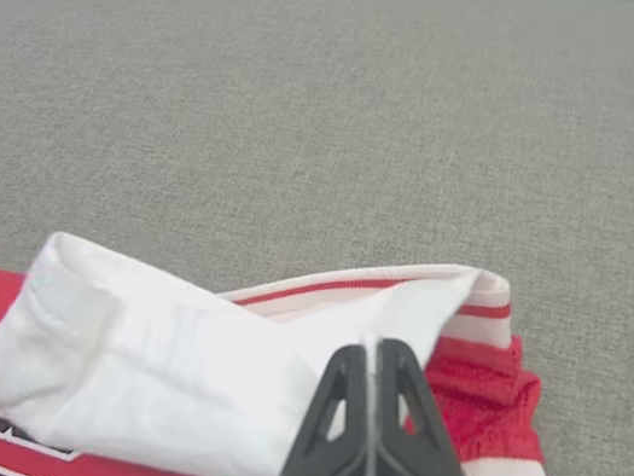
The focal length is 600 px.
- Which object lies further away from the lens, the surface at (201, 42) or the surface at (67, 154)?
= surface at (201, 42)
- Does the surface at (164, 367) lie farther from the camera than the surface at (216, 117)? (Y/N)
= N
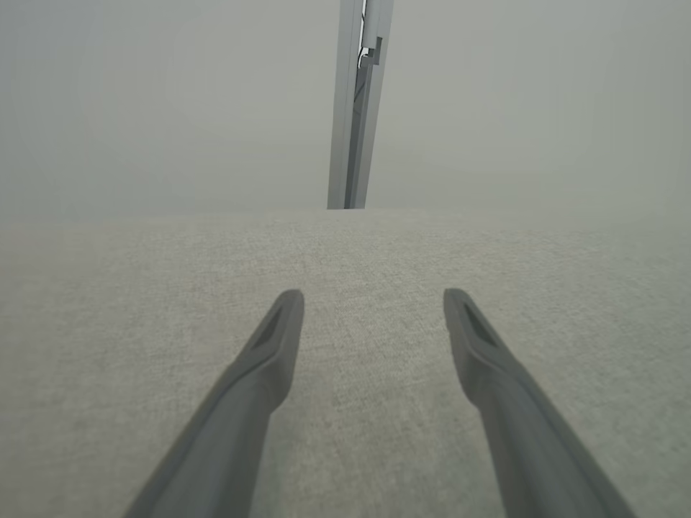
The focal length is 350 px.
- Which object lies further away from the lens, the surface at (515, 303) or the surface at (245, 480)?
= surface at (515, 303)
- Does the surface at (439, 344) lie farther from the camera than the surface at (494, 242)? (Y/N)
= N
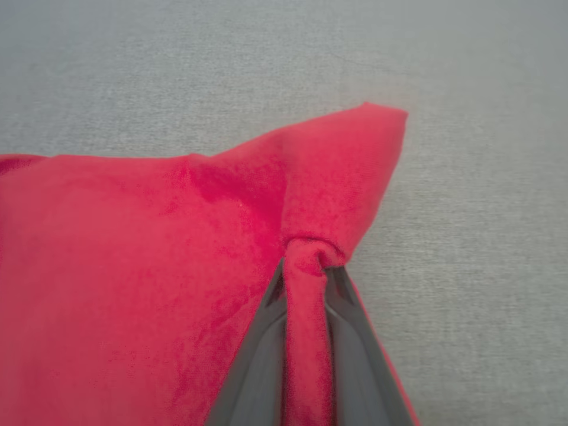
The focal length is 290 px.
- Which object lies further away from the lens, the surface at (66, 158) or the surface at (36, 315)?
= surface at (66, 158)
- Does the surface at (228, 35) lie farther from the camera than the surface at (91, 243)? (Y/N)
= Y
